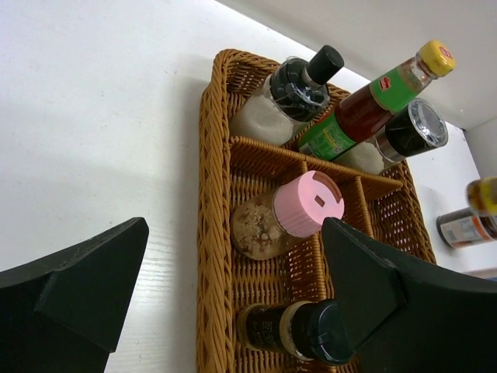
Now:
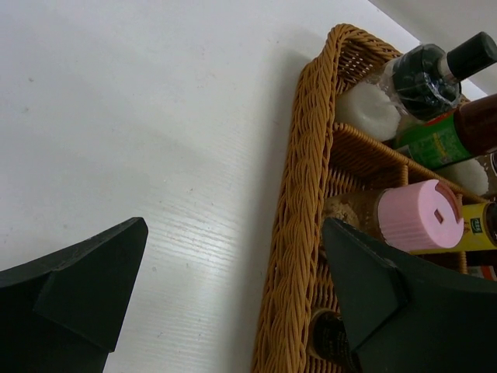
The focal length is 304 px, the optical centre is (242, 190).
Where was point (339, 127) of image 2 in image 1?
[235, 140]
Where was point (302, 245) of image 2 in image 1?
[214, 252]
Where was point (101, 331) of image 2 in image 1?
on the gripper
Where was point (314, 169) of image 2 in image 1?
[215, 182]
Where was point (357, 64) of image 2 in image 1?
[250, 80]
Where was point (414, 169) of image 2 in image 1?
[312, 163]
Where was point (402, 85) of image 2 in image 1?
[278, 96]
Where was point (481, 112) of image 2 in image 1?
[352, 106]
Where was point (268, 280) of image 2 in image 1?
[199, 290]
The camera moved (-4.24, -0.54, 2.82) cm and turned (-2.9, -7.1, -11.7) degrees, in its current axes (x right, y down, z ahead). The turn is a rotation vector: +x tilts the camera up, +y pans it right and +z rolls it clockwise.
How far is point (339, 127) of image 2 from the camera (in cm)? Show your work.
In image 1: (235, 140)
Lens distortion: small
Without the rotation = (235, 140) rotated by (2.9, 7.1, 11.7) degrees = (285, 127)
Shift in x = 285 - 339 = -54 px
Pixels from centre = 285 - 242 = 43 px
Depth = (focal length * move right - pixels from centre * move ahead) / shift = (304 * (-4.24) - 43 * 2.82) / (-54) = (-1288.96 - 121.26) / (-54) = -1410.22 / (-54) = 26.1 cm
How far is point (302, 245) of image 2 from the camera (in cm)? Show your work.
In image 1: (214, 252)
Lens distortion: small
Without the rotation = (214, 252) rotated by (2.9, 7.1, 11.7) degrees = (241, 233)
Shift in x = 241 - 302 = -61 px
Pixels from centre = 241 - 242 = -1 px
Depth = (focal length * move right - pixels from centre * move ahead) / shift = (304 * (-4.24) - (-1) * 2.82) / (-61) = (-1288.96 - (-2.82)) / (-61) = -1286.14 / (-61) = 21.1 cm
